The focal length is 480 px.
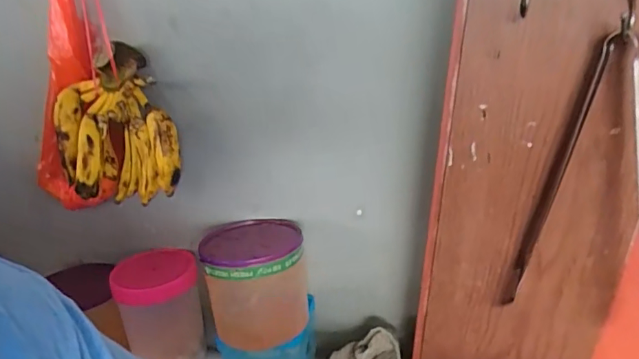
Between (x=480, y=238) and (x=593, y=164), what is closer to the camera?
(x=593, y=164)

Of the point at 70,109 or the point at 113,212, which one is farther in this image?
the point at 113,212

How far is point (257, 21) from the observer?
20.47 inches

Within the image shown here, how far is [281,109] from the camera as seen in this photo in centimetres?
85.3

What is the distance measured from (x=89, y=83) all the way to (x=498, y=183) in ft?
1.82

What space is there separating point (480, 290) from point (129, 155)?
1.645 feet

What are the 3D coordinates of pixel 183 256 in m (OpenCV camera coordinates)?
(-0.215, 0.121, 0.758)

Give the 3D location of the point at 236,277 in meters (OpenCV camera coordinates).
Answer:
(-0.106, 0.126, 0.614)

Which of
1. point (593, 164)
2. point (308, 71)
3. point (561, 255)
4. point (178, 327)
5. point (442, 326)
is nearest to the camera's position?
point (593, 164)

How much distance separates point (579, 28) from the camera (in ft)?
1.40

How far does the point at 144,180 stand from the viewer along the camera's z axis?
2.178ft

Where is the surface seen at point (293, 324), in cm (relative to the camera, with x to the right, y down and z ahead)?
(-3.5, 19.6, 64.6)

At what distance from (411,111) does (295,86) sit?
0.22m

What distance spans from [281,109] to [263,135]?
7.7 cm

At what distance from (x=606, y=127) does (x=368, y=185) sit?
24.26 inches

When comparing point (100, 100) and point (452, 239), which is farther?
point (100, 100)

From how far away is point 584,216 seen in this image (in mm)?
505

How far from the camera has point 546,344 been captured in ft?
1.93

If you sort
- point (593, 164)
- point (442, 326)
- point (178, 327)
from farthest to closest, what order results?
point (178, 327) > point (442, 326) > point (593, 164)

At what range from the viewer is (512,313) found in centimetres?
57.3

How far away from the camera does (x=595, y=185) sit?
487mm

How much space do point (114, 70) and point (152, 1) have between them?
0.390 feet

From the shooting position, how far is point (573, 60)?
0.44 metres
